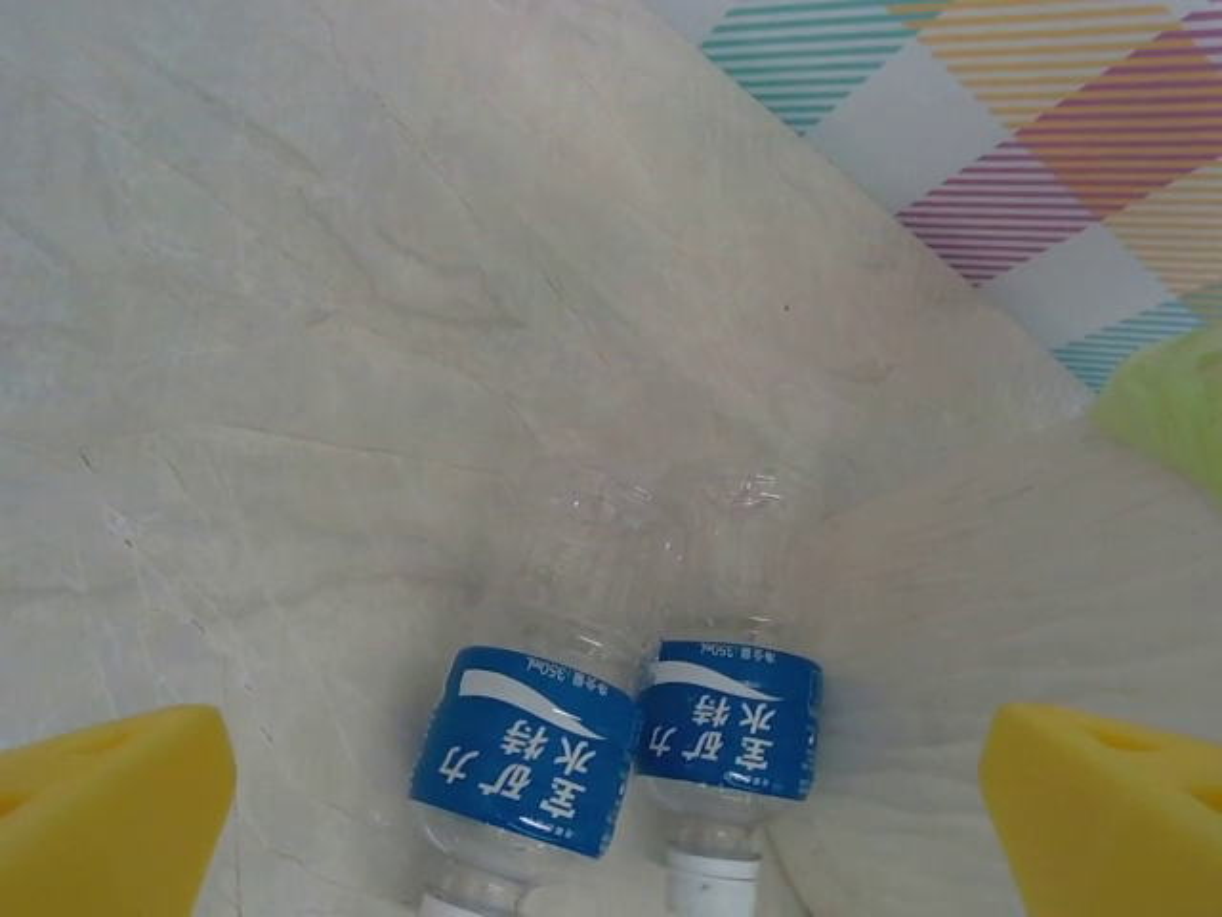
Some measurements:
In the camera view, which way is the blue label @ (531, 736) from the bottle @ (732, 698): left or right? Format: JSON Answer: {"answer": "left"}
is the blue label less than 3 centimeters across
Format: JSON Answer: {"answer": false}
